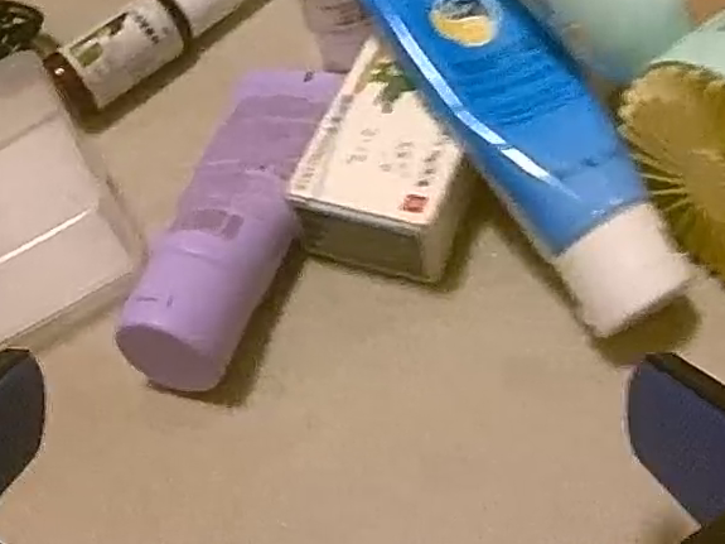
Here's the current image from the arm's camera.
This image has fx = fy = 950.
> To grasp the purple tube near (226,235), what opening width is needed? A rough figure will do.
33 mm
